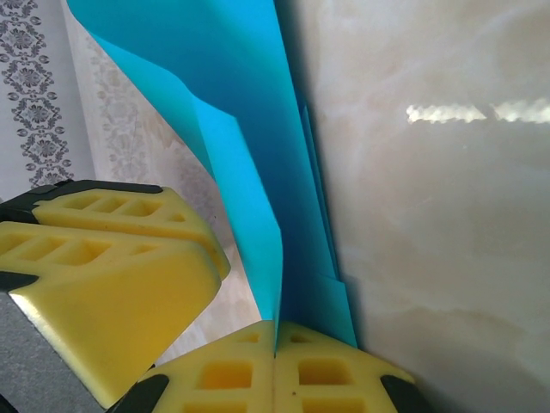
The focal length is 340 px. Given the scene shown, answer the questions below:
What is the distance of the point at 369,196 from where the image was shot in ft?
0.22

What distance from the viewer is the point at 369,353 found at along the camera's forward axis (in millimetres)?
74

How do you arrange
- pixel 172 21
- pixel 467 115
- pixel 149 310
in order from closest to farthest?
pixel 467 115
pixel 149 310
pixel 172 21

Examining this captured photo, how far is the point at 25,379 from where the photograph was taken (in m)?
0.07

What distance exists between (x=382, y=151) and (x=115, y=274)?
0.06m

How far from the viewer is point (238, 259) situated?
12.5 cm

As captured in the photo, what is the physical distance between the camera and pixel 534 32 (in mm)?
40

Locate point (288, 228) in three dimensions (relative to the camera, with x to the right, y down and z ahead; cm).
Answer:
(0.3, 0.5, 8.7)

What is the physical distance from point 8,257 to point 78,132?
1.958 feet

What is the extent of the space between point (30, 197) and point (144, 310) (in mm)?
66

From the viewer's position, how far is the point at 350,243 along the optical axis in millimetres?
73

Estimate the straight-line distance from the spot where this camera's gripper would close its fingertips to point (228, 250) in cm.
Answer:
4.8

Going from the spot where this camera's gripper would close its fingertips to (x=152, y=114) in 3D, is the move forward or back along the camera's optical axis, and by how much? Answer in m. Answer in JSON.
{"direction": "forward", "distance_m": 0.096}

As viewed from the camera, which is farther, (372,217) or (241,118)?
(241,118)

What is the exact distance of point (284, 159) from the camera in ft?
0.27

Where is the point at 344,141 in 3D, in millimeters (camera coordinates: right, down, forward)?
(14, -14, 69)

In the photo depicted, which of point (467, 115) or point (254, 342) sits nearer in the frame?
point (467, 115)

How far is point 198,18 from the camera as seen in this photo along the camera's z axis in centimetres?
9.6

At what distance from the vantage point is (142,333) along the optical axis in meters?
0.07

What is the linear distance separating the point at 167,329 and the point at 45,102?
0.63 metres

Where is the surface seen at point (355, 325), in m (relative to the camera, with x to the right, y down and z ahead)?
(0.018, 0.026, 0.077)

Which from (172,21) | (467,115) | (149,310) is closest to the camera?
(467,115)

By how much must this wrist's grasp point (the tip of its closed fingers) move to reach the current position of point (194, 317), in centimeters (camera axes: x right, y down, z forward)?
(-2.0, -1.0, -1.2)

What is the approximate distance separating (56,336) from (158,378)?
0.02 metres

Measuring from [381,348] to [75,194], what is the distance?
102 mm

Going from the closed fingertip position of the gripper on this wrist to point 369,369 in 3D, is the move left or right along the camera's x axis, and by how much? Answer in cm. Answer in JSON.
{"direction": "right", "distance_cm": 1.8}

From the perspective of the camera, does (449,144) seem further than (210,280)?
No
